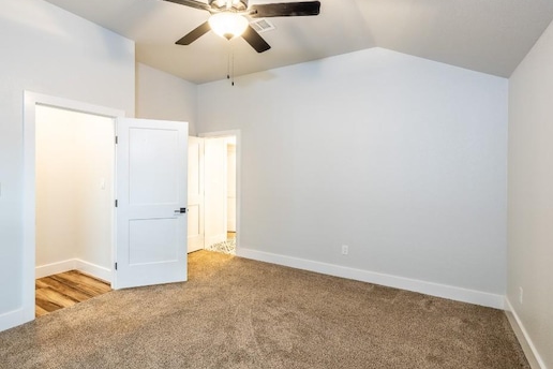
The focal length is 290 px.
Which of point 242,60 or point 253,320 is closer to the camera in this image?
point 253,320

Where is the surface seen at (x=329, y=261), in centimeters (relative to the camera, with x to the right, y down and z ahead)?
(72, 107, 417)

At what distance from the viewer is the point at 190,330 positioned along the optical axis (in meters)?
2.55

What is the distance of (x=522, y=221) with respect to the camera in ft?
8.94

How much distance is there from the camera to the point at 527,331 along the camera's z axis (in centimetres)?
250

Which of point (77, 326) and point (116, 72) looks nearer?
point (77, 326)

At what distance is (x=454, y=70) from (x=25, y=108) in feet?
14.4

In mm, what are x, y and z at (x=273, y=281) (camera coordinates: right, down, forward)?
(-53, 1254, 3812)

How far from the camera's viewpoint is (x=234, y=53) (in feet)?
12.6

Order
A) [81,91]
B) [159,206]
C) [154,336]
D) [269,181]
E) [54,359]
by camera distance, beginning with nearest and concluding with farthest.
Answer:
1. [54,359]
2. [154,336]
3. [81,91]
4. [159,206]
5. [269,181]

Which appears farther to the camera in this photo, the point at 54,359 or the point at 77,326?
the point at 77,326

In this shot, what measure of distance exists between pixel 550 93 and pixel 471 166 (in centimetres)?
132

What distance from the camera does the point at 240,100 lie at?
4.83 m

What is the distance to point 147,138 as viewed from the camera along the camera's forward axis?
3453 millimetres

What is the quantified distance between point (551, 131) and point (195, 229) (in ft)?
15.2

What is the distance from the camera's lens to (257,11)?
78.6 inches

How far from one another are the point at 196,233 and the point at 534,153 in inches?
178

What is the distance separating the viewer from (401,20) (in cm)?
282

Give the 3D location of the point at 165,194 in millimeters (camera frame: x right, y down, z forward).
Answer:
(-1420, 126, 3609)

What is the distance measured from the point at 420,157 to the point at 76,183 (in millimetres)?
4630

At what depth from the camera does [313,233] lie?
4271 millimetres

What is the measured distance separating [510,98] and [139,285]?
4.57 meters

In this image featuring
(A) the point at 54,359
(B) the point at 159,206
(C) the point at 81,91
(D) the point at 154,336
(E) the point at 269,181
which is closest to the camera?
(A) the point at 54,359
